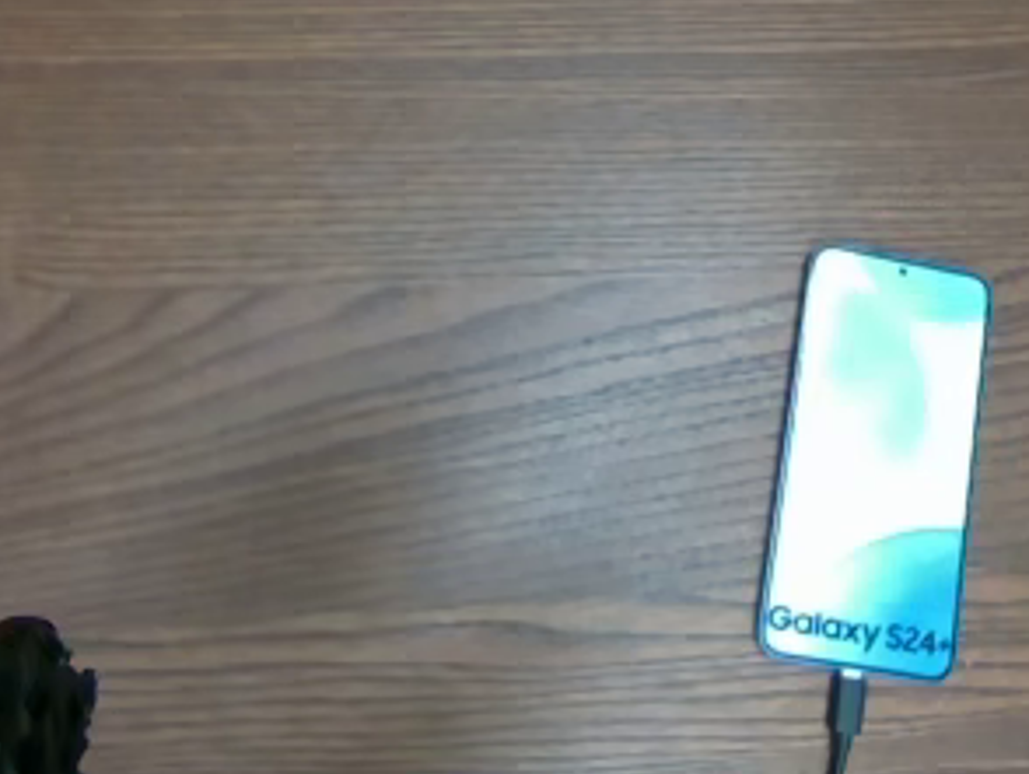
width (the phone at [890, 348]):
7.6cm.
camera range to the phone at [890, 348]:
44.6cm.
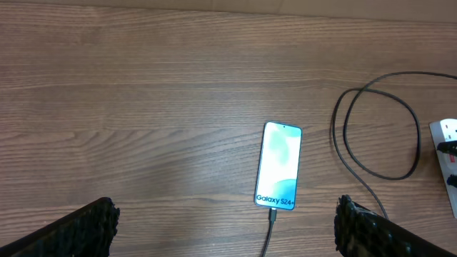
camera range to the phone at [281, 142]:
44.6cm.
